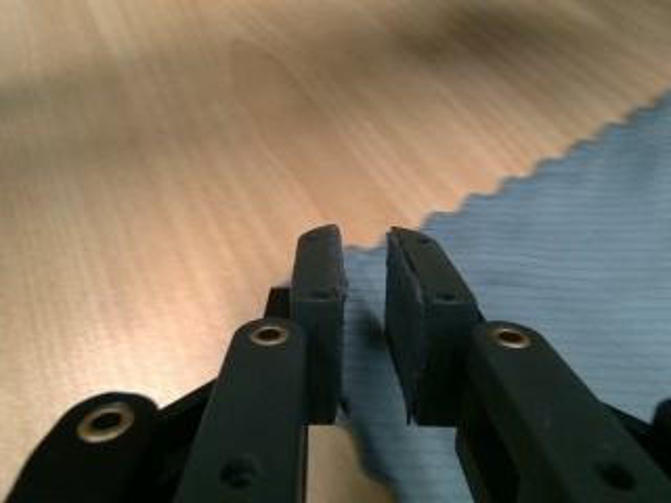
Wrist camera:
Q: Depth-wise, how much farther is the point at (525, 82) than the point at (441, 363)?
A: It's 3.5 inches deeper.
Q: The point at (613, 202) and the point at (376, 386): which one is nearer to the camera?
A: The point at (376, 386) sits closer.
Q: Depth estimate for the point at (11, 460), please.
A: Close to 4.0 inches.
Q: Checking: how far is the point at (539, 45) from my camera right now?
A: 6.9 inches or so.
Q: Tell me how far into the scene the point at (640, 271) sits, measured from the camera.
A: The point at (640, 271) sits about 4.9 inches away.
